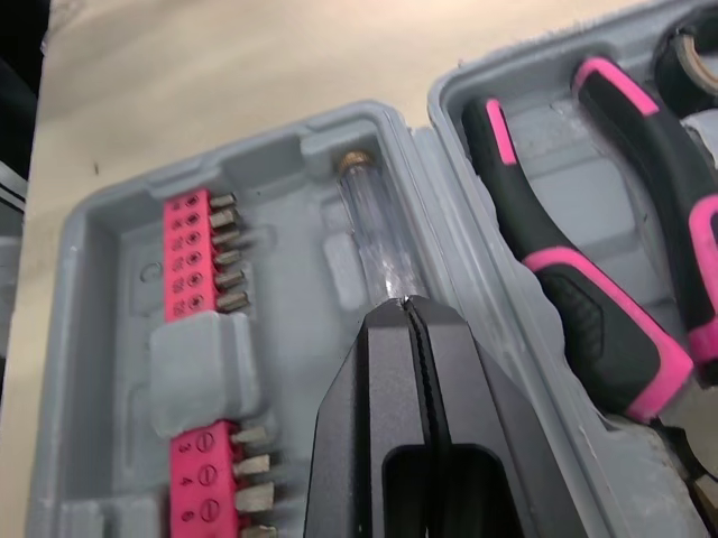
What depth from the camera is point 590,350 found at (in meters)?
0.10

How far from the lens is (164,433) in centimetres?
11.1

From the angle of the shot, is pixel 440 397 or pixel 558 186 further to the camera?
pixel 558 186

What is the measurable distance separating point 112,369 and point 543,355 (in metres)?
0.12

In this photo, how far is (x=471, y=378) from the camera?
0.07 metres

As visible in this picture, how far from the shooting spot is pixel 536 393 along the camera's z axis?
99mm

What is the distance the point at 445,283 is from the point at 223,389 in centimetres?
6.3

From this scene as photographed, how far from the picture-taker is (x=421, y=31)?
190 millimetres

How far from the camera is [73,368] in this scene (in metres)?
0.12

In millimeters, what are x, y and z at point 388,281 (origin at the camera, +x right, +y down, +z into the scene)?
(7, 3, 124)

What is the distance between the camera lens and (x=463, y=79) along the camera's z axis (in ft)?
0.47

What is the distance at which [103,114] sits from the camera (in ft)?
0.69

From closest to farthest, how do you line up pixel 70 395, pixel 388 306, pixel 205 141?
pixel 388 306 → pixel 70 395 → pixel 205 141

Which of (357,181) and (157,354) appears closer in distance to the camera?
(157,354)

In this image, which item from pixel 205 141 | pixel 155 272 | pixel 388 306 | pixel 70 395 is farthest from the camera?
pixel 205 141

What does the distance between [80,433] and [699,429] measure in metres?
0.15

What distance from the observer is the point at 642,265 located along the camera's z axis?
114 mm

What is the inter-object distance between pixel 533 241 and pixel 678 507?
6.4 centimetres

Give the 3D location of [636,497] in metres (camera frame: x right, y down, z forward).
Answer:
(0.055, 0.046, 0.089)

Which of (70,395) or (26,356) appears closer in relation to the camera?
(70,395)

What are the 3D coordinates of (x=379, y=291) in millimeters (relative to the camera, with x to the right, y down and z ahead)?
(5, 6, 123)

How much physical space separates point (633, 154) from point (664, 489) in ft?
0.29

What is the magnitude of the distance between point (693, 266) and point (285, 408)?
0.11 m
